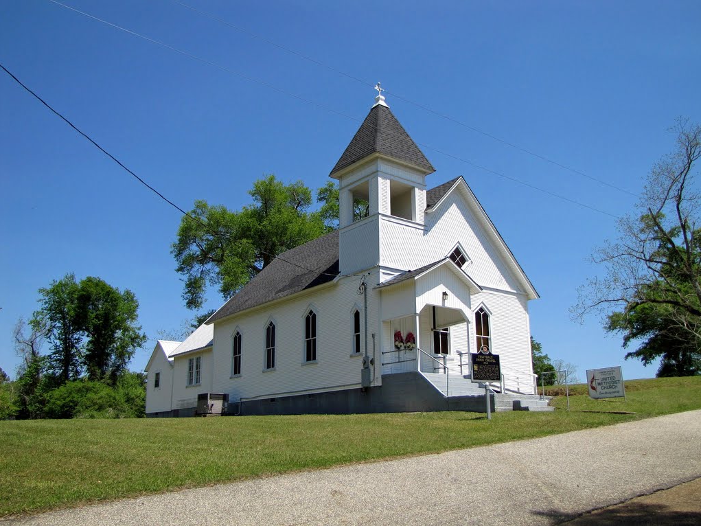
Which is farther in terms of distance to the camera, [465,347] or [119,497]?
[465,347]

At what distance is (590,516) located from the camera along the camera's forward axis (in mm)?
7755

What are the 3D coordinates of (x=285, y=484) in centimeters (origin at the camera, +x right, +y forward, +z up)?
(-86, 882, -294)

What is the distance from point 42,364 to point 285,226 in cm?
2287

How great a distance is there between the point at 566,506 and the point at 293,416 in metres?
12.5

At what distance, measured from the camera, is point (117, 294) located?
5299 centimetres

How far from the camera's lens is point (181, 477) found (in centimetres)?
895

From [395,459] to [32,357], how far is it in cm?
5103

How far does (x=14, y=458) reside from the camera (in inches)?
405

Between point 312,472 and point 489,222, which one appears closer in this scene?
point 312,472

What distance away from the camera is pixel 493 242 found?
89.0 ft

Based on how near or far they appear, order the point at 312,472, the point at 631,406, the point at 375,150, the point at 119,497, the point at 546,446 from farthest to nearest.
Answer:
1. the point at 375,150
2. the point at 631,406
3. the point at 546,446
4. the point at 312,472
5. the point at 119,497

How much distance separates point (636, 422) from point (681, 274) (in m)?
22.6

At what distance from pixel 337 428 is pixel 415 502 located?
6.89 meters

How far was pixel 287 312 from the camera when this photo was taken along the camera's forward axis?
2725cm

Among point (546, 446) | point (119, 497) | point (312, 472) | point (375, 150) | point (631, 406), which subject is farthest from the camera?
point (375, 150)

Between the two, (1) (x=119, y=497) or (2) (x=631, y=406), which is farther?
(2) (x=631, y=406)

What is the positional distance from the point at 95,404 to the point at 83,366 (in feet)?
40.2

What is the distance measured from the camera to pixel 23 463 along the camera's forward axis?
32.3 feet

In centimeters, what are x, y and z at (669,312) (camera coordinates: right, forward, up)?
(1784, 3726, -275)

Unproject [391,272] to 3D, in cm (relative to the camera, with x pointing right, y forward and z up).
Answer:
(142, 2300, -34)

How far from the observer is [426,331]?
922 inches

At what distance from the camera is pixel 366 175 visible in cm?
2423
